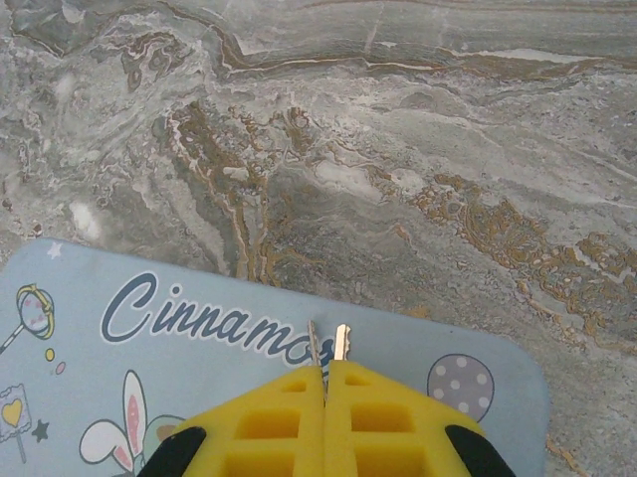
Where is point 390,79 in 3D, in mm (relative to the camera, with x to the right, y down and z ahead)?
(39, -88, 215)

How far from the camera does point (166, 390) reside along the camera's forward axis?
4.73 inches

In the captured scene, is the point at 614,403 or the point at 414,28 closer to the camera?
the point at 614,403

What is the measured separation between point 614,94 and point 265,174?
177mm

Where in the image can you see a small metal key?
(342, 344)

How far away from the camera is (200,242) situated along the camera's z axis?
208 mm

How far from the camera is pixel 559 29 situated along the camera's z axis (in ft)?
0.661

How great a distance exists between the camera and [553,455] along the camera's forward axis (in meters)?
0.147

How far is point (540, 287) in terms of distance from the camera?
0.166 metres

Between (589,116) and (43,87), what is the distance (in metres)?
0.343

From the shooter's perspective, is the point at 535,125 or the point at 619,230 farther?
the point at 535,125

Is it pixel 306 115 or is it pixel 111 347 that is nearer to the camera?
pixel 111 347

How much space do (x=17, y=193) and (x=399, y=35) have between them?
0.847 feet

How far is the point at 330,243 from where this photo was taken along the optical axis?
19.2 centimetres

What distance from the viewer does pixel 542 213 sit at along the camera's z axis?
17.5 centimetres

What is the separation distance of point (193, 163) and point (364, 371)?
0.179m

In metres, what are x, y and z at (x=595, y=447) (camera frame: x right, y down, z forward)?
(0.103, 0.079, 0.145)

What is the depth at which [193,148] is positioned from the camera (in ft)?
0.751
